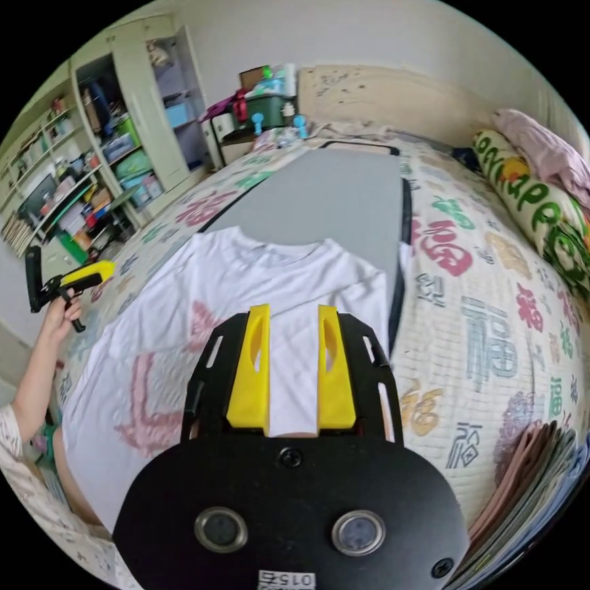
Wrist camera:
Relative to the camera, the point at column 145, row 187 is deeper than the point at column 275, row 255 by 1454 mm.
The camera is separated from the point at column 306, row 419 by 217 mm.
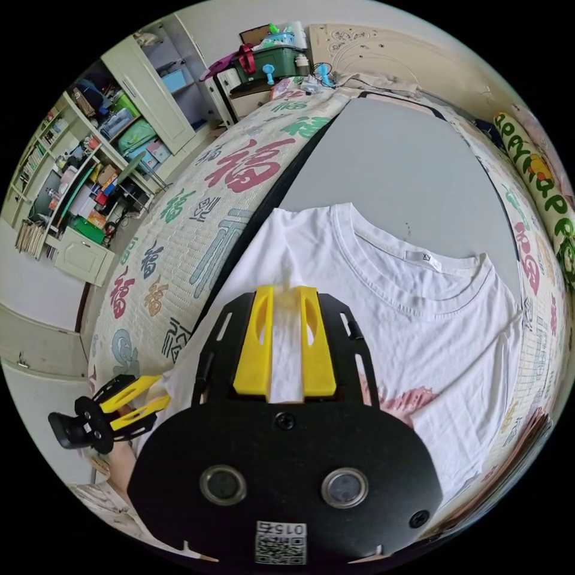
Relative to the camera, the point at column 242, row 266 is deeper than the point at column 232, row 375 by 156 mm.
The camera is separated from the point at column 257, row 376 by 64 mm.
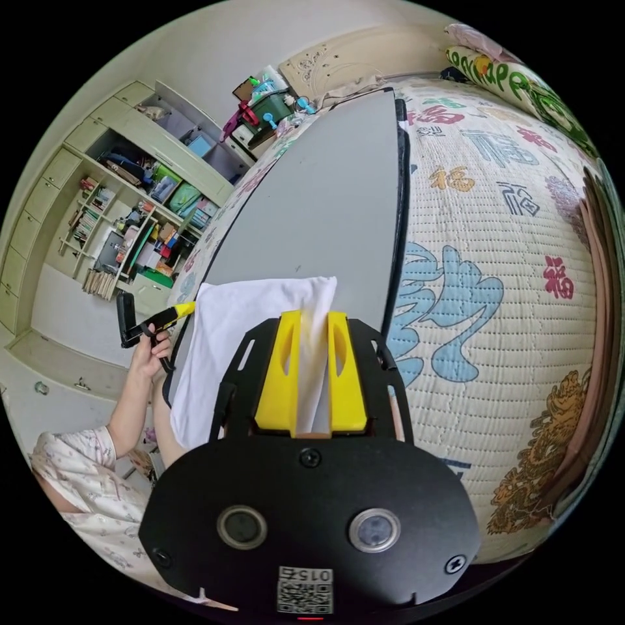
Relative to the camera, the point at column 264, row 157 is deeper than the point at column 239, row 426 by 849 mm.
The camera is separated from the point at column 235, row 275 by 383 mm.
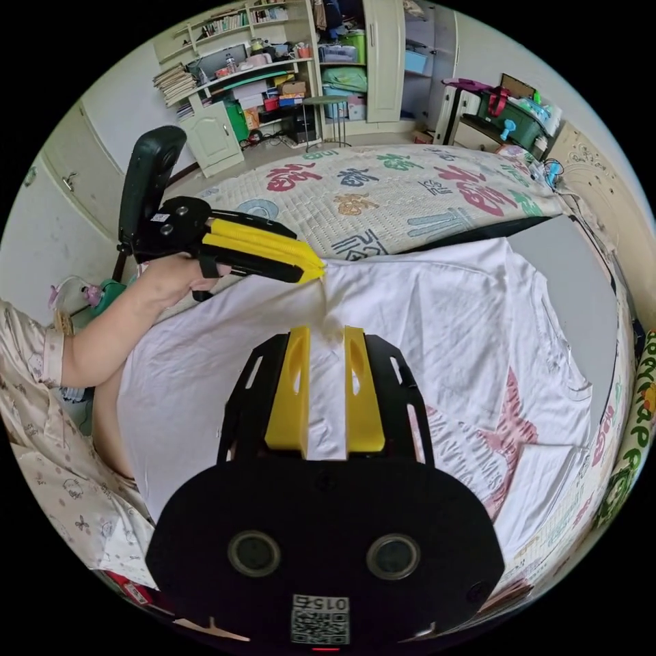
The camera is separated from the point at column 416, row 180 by 338 mm.
